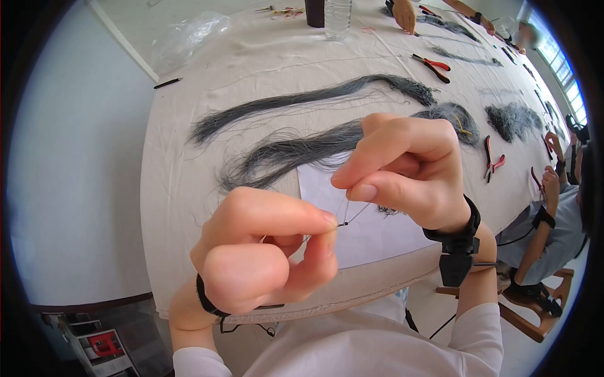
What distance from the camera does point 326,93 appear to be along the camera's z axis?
0.336 m

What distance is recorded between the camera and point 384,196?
9.1cm

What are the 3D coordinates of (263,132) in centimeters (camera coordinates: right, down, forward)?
(-6.8, -10.3, 33.3)

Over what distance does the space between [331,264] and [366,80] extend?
38.2 centimetres

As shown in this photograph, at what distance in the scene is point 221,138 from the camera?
0.337 metres

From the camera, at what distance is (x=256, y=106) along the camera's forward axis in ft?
1.135

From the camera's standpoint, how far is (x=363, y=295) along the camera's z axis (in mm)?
251

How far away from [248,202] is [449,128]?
117 mm

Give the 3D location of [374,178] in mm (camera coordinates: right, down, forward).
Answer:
(35, -5, 88)

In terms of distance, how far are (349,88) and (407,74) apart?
6.85 inches

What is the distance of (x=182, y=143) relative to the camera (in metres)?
0.342

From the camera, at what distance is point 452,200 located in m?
0.096

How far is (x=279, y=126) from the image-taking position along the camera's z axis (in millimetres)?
335

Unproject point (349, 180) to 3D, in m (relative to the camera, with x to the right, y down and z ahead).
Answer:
(0.023, -0.004, 0.090)

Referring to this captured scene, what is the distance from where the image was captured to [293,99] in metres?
0.344
